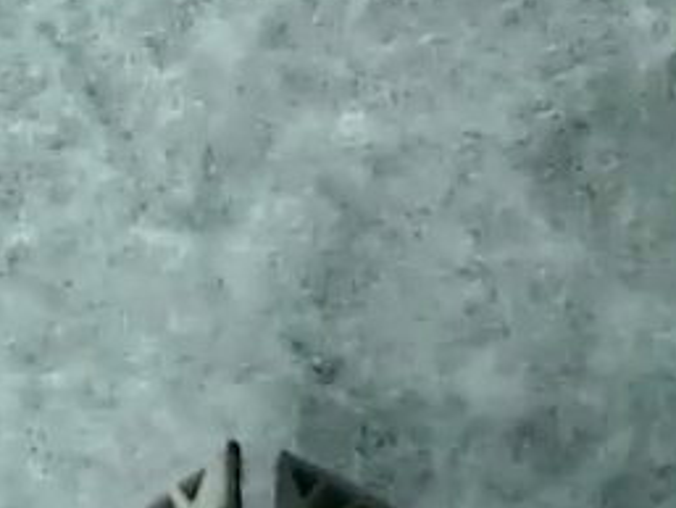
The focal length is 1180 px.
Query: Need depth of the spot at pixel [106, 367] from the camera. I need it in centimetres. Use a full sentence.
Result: The range from the camera to the spot at pixel [106, 367] is 15.6 cm.
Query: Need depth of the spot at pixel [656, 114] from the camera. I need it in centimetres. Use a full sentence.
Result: The range from the camera to the spot at pixel [656, 114] is 16.4 cm.
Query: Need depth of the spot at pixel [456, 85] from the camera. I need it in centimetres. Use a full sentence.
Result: The range from the camera to the spot at pixel [456, 85] is 16.7 cm.
